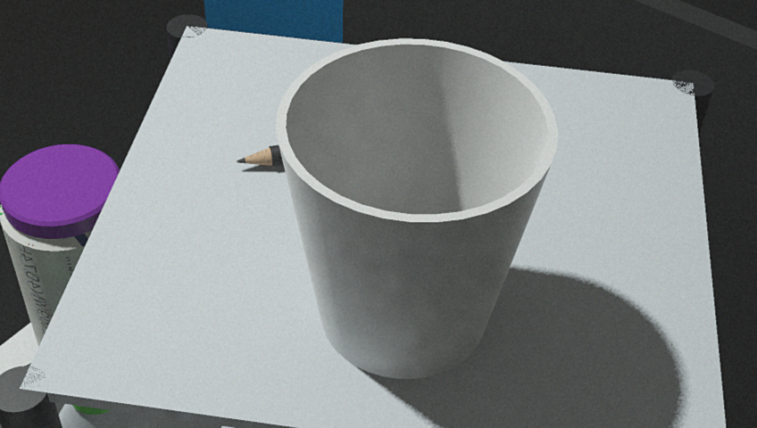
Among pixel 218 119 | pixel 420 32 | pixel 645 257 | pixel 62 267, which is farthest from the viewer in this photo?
pixel 420 32

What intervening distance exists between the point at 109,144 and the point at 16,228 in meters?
1.510

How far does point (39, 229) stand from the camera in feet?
2.140

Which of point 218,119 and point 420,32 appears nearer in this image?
point 218,119

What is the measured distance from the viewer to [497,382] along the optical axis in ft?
1.240

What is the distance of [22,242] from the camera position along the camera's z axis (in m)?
0.663

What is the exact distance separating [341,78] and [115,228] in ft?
0.393

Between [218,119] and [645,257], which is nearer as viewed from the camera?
[645,257]

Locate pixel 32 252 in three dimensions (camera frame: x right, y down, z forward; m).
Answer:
(-0.209, 0.023, 0.664)

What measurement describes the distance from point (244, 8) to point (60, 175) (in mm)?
1653

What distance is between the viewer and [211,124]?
46.9cm

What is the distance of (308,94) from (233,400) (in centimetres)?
10.6

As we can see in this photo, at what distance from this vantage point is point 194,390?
0.372 m

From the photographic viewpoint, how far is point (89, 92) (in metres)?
2.244

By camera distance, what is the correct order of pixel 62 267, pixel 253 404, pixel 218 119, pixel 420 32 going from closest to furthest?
pixel 253 404 → pixel 218 119 → pixel 62 267 → pixel 420 32

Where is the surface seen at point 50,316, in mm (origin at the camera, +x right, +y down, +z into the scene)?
(-211, 66, 707)

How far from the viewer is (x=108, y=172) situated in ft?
2.234

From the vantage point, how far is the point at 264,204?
0.436m

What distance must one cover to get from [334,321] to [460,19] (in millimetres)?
556

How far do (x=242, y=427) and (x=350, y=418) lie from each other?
0.119 ft

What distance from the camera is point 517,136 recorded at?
14.14 inches

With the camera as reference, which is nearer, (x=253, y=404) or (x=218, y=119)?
(x=253, y=404)

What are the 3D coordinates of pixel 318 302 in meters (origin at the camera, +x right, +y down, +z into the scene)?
(-0.021, 0.030, 0.376)
